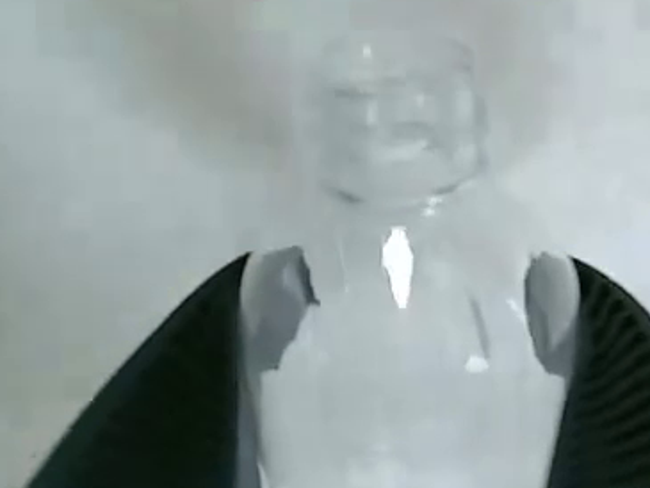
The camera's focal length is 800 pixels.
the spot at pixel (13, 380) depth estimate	16 cm
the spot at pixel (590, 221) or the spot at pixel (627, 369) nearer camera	the spot at pixel (627, 369)
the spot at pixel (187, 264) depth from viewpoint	15 cm
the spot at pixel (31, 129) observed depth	14 cm
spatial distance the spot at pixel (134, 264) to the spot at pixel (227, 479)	7 cm
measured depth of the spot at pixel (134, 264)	15 cm
